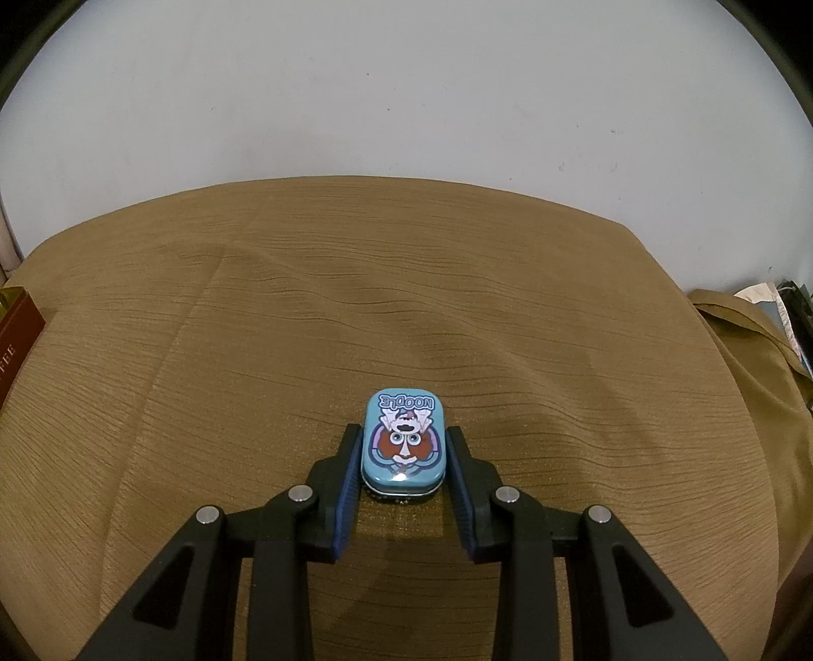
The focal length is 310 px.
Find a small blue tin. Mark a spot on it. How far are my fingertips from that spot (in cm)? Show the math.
Where the fingertips would meet: at (406, 433), depth ≈ 12.9 cm
Small blue tin: at (405, 437), depth ≈ 10.2 cm
Forward = object depth − fingertip depth = 10.2 − 12.9 = -2.7 cm
Right of the fingertips ≈ -0.1 cm
Down from the fingertips ≈ -0.7 cm
Distance = √(forward² + right² + down²) = √((-2.7)² + (-0.1)² + (-0.7)²) = 2.8 cm
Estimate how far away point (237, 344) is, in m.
0.157
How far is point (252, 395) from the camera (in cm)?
13.7
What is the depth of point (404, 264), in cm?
21.6
